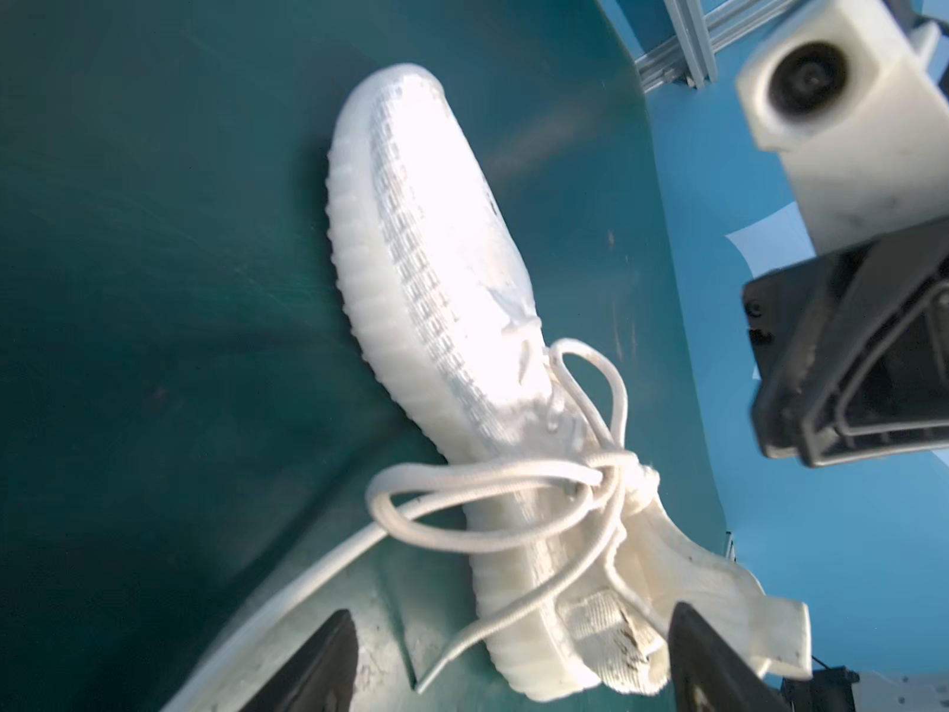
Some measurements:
### Should a helper move the sneaker located at (586, 565) left or right, as seen here, to put it in line with the gripper?
left

### gripper right or left of the laced tongue located at (617, 485)?
left

